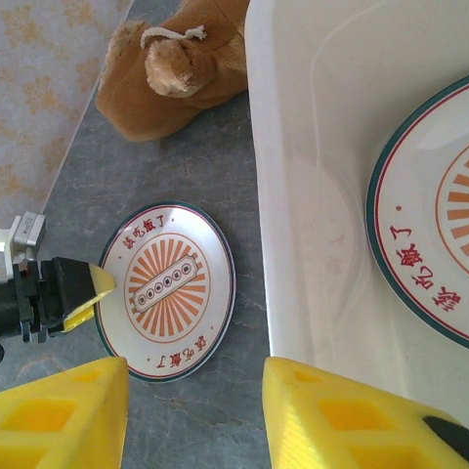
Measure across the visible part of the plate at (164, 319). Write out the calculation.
Actual size ≈ 17.6 cm
Opposite edges: (157, 381), (174, 203)
Apparent size = sqrt((174 - 157)^2 + (381 - 203)^2) = 179 px
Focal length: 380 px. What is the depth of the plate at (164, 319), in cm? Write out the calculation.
Depth = focal length * actual size / apparent size = 380 * 17.6 / 179 = 37.4 cm
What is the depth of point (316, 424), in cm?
6.2
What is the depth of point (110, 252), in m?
0.436
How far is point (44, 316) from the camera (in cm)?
34.1
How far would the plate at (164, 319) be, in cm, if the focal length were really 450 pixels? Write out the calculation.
Depth = focal length * actual size / apparent size = 450 * 17.6 / 179 = 44.2 cm
